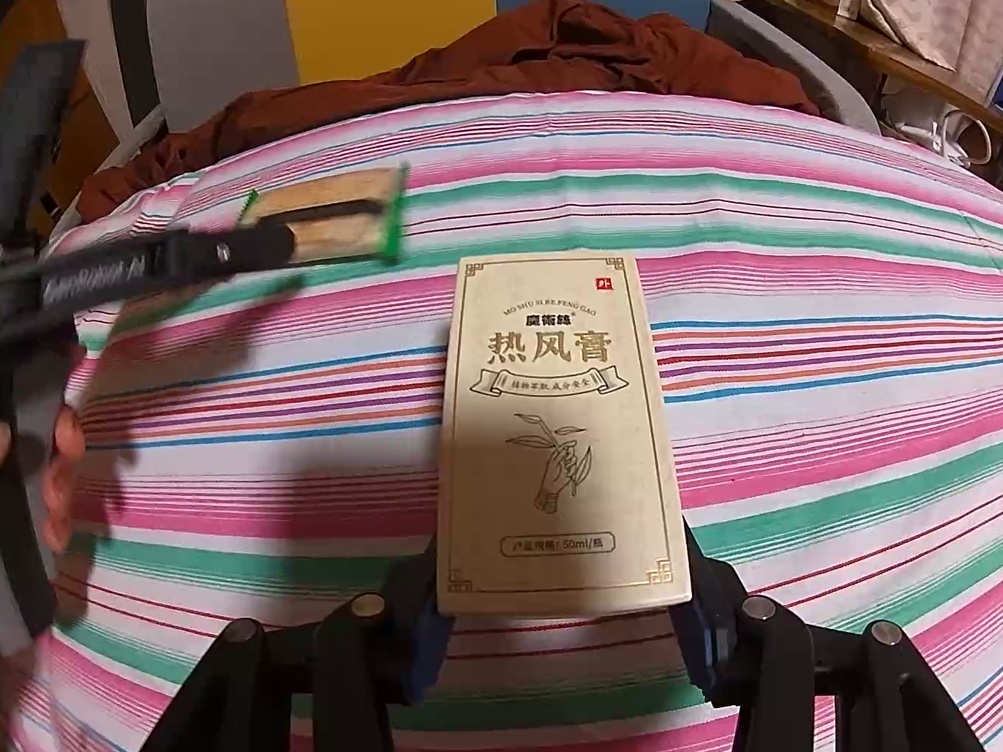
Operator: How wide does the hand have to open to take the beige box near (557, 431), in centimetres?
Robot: 5 centimetres
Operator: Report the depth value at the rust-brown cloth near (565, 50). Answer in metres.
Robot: 0.36 metres
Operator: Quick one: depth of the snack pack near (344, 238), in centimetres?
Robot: 18 centimetres
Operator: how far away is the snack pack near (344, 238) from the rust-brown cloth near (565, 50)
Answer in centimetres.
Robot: 35 centimetres
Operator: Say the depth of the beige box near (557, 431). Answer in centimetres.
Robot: 10 centimetres
